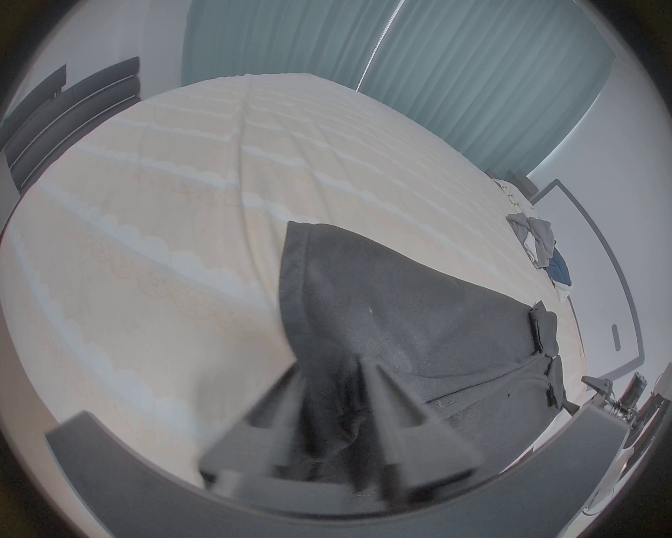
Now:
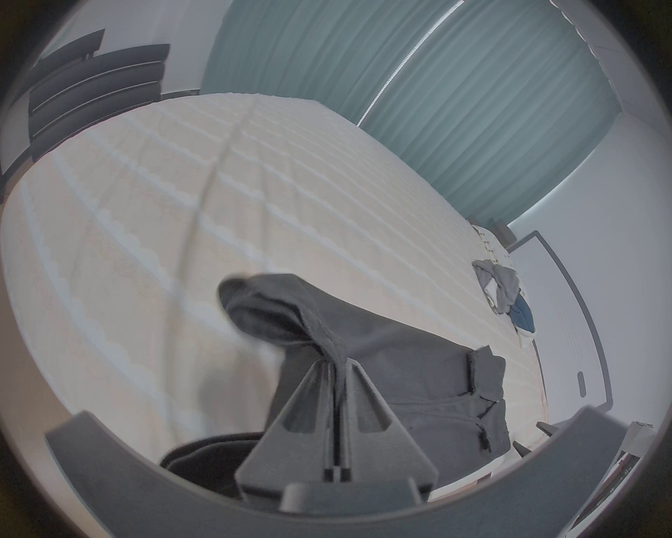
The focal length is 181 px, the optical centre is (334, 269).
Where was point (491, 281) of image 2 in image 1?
[529, 234]
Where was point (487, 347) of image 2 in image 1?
[541, 303]
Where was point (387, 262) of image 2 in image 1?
[447, 223]
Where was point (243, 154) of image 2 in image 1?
[263, 125]
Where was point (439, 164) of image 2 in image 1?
[448, 119]
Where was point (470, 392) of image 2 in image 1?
[539, 350]
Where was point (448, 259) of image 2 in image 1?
[489, 214]
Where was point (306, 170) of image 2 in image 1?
[335, 134]
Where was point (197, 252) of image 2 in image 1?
[249, 238]
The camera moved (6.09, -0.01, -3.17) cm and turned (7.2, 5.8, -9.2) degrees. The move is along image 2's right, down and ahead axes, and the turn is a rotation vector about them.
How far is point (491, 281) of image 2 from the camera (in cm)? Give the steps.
Match in image 1: (529, 234)
Lens distortion: too large to triangulate
Depth ≈ 52.9 cm
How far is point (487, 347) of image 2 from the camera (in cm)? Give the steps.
Match in image 1: (541, 303)
Lens distortion: too large to triangulate
Depth ≈ 31.6 cm
